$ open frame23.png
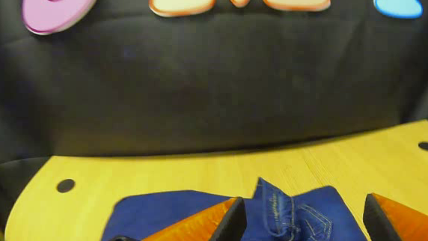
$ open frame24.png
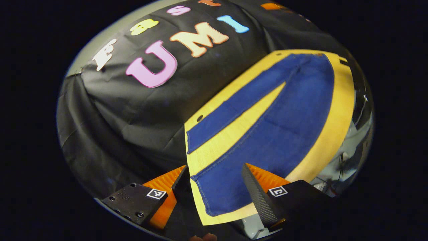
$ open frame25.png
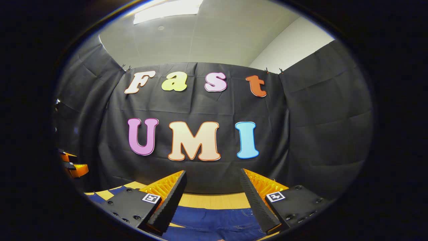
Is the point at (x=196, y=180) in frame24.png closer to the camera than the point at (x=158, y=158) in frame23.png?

Yes

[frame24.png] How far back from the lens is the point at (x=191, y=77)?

Approx. 60.1 centimetres

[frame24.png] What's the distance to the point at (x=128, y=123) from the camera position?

Approx. 58.4 centimetres

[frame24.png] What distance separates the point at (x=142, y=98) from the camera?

Approx. 55.6 centimetres

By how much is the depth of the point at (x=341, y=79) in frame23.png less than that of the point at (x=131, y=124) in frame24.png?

13.5 centimetres

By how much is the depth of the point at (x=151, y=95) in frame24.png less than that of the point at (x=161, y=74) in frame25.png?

18.0 centimetres

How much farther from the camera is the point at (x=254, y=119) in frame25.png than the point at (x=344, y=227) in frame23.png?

53.5 centimetres

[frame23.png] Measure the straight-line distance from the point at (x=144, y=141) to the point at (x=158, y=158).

Approx. 5.4 centimetres

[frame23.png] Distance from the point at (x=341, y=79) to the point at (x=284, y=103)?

Approx. 14.6 centimetres

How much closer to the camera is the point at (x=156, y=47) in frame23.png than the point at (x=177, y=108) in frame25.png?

27.6 centimetres

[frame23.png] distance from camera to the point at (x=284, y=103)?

Approx. 48.0 centimetres

